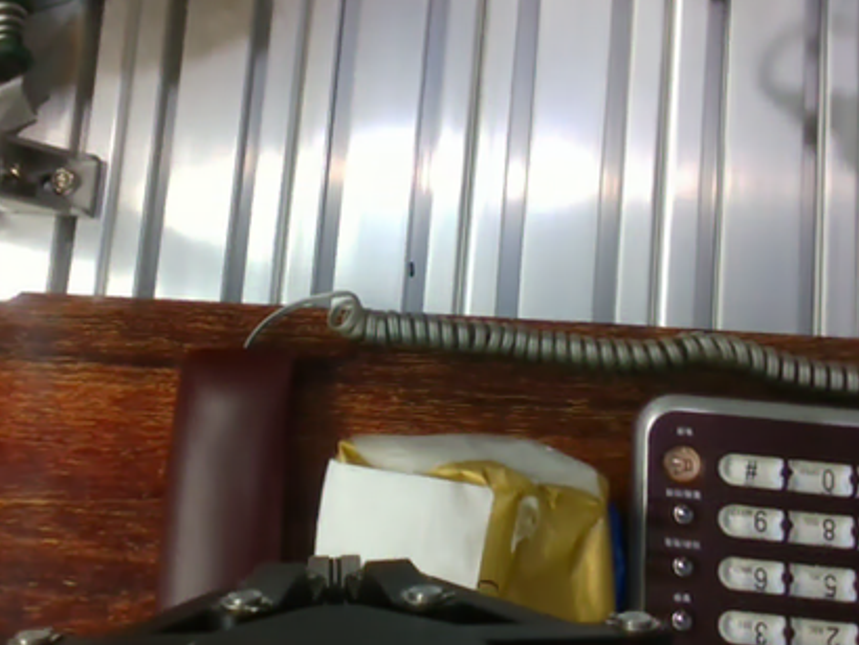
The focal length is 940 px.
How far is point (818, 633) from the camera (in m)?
0.322
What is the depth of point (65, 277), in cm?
41.9
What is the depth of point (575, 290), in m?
0.392
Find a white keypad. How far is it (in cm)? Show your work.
Position in the image: (749, 470)
Edges: (719, 469), (781, 474)
Size in pixels = sqrt((781 - 719)^2 + (474 - 469)^2) = 62 px
True size ≈ 2.2 cm
Depth = focal length * true size / size in pixels = 940 * 2.2 / 62 = 33.4 cm
